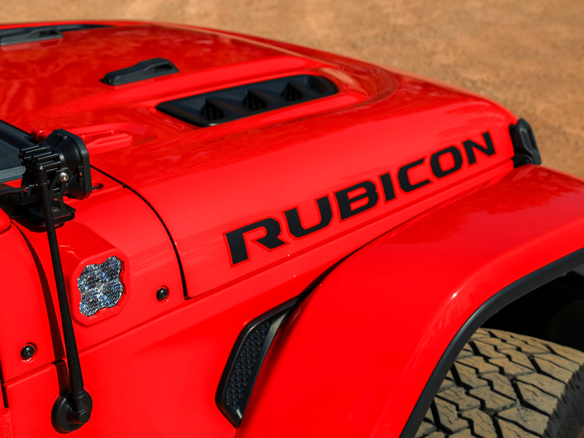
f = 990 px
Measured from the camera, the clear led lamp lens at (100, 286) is 103.6 centimeters away.
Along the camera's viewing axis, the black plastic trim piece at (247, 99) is 144.1 centimeters out.
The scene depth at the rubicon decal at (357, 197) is 127.4 centimeters.
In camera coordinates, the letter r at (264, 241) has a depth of 118.3 centimeters.
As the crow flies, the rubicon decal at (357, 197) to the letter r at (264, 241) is 16.1 centimeters.
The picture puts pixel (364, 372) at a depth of 112.2 centimeters.
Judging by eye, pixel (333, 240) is 125.0 centimeters from the camera.
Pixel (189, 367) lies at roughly 113.3 centimeters from the camera.
